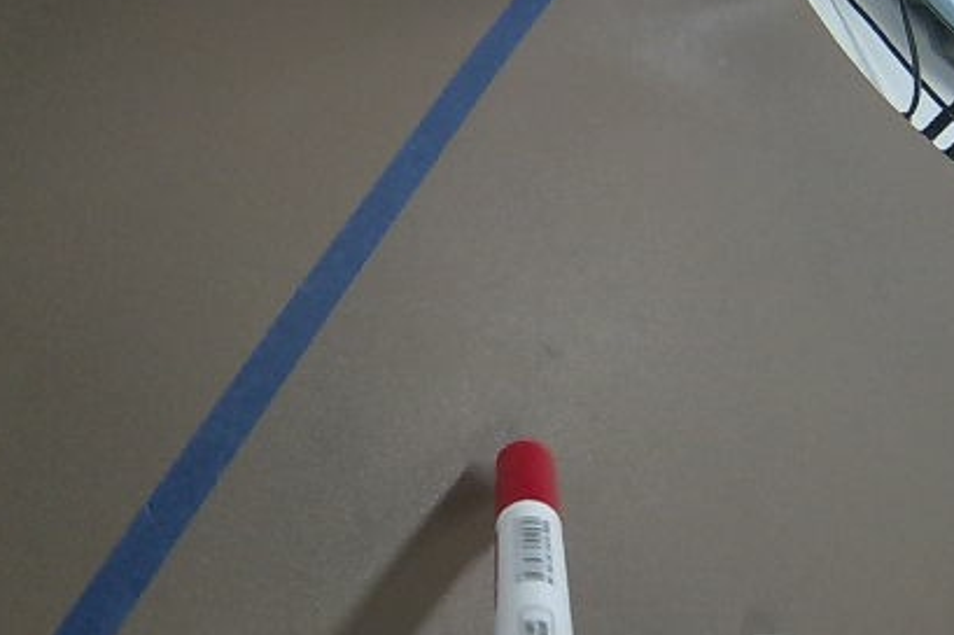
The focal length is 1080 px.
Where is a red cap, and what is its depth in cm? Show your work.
Pixel: (523, 470)
Edge pixels: (497, 477), (556, 477)
Size in pixels = 556 - 497 = 59 px
Physical size ≈ 1.4 cm
Depth = focal length * physical size / size in pixels = 1080 * 1.4 / 59 = 25.6 cm
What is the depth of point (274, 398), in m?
0.253
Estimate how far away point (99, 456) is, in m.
0.228
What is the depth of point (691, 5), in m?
0.391
